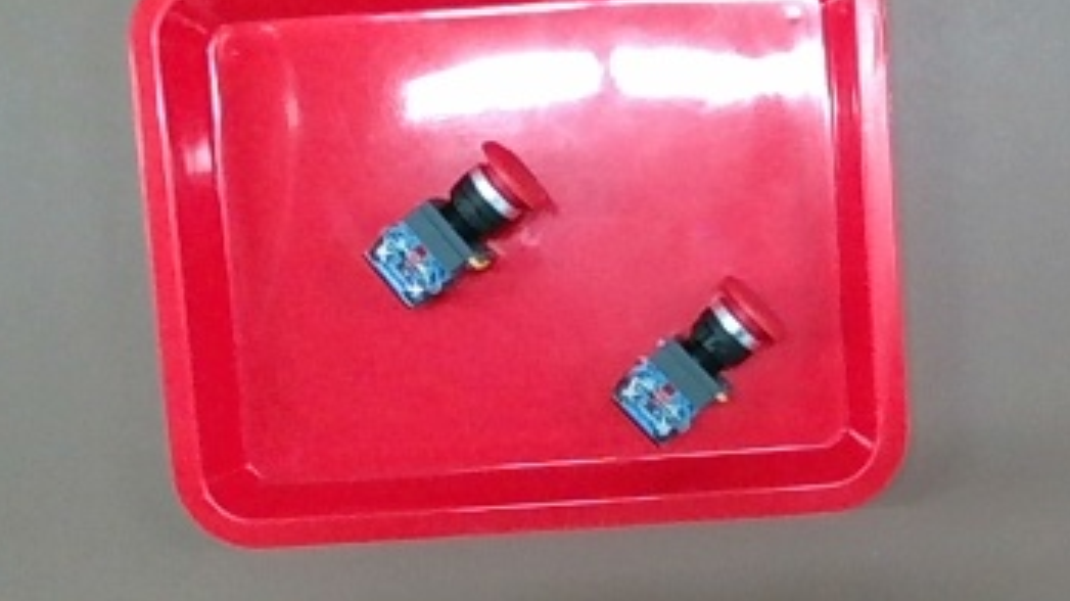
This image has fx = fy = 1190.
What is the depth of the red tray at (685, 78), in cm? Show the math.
Real size ≈ 33.0 cm
Opposite edges: (151, 255), (891, 208)
Size in the image = √((891 − 151)² + (255 − 208)²) = 741 px
Depth = focal length × real size ÷ size in the image = 1190 × 33.0 ÷ 741 = 53.0 cm
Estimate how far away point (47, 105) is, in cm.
54.7
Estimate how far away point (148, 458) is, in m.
0.561
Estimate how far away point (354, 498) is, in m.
0.546
